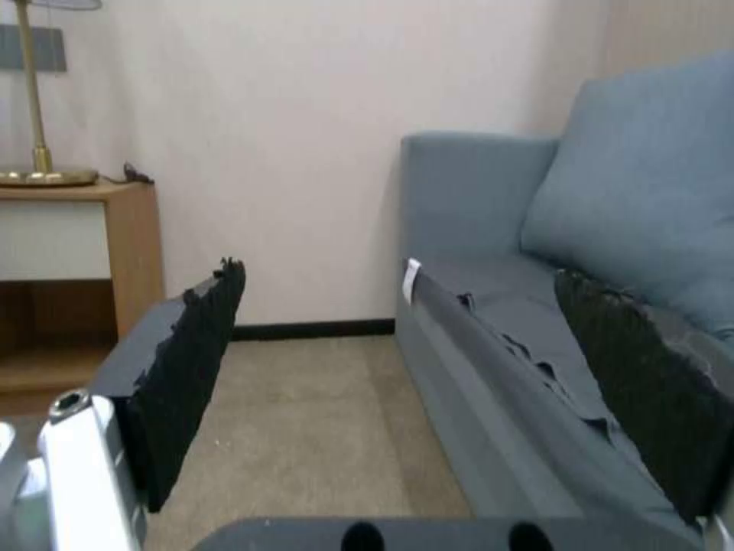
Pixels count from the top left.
[request] Which is at less depth: the surface at 699,233 or the surface at 358,348?
[reply] The surface at 699,233.
[request] Determine whether the surface at 482,57 is positioned at a distance of less than 3.1 metres from the camera.
[reply] Yes.
[request] Estimate depth: the surface at 358,272.
[reply] 1.40 metres.
[request] Need to know the nearer one: the surface at 411,167 or the surface at 544,119.
[reply] The surface at 411,167.
[request] The surface at 544,119 to the surface at 280,229, how far?
[reply] 1.04 metres.
[request] At what distance from the camera does the surface at 280,229 appear?
[reply] 1.32 metres.
